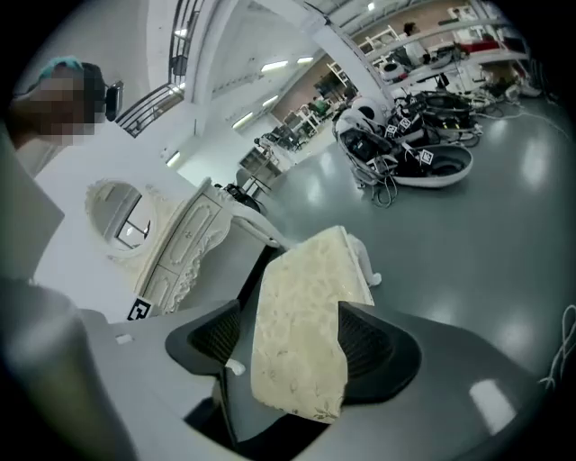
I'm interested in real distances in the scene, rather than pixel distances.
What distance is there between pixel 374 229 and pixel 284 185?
1.95 m

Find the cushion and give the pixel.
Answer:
(301,333)

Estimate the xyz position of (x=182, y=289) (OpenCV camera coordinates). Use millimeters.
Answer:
(-519, 262, 537)

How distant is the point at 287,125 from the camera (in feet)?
13.09

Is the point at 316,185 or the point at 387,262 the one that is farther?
the point at 316,185

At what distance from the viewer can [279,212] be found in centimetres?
176.4

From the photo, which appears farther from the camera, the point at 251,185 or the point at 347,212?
the point at 251,185

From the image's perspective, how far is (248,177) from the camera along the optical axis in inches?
99.74

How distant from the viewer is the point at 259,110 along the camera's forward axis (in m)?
3.85

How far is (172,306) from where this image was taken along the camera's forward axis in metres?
0.50

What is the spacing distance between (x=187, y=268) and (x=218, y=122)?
15.228 feet

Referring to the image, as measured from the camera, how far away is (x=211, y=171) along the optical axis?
305.4cm

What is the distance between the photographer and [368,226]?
687 millimetres

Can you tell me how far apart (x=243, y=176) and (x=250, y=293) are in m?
2.21

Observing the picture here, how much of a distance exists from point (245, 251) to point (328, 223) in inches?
28.18

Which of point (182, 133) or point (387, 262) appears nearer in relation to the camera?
point (387, 262)

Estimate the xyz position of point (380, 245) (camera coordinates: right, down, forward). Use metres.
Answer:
(0.437, 0.047, 0.583)

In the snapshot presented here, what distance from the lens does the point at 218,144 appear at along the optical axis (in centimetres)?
314.3
